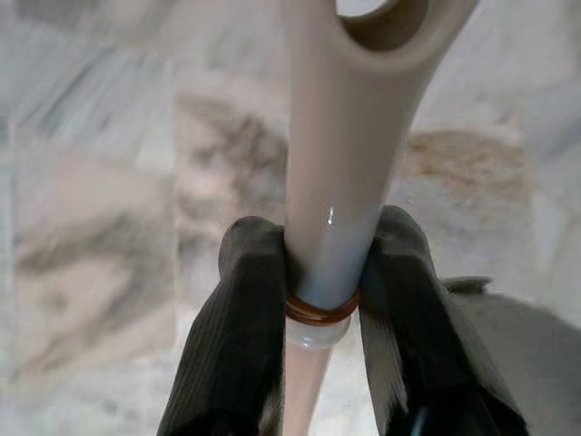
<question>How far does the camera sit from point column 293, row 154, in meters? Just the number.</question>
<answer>0.070</answer>
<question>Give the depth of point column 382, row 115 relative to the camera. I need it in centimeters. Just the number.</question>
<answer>6.0</answer>
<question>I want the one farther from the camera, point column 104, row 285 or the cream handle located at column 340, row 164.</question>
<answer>point column 104, row 285</answer>
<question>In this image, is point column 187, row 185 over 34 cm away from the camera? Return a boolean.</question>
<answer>true</answer>
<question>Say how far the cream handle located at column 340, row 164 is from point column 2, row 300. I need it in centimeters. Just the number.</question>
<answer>83.2</answer>
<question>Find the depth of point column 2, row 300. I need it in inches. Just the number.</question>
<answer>26.5</answer>
